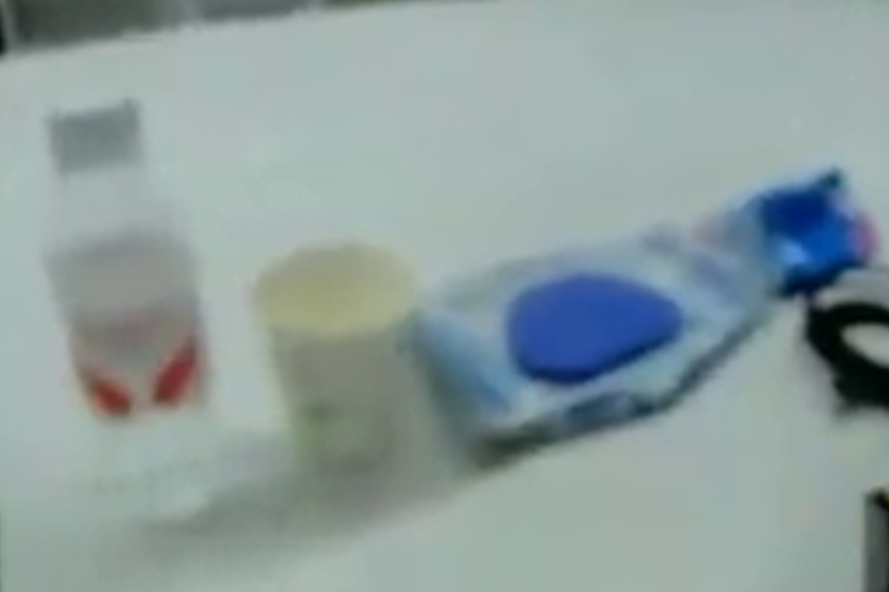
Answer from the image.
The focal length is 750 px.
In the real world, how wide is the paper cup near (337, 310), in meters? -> 0.058m
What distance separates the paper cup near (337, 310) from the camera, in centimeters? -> 29.9cm from the camera.
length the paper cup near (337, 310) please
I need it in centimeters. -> Somewhere around 10.3cm.
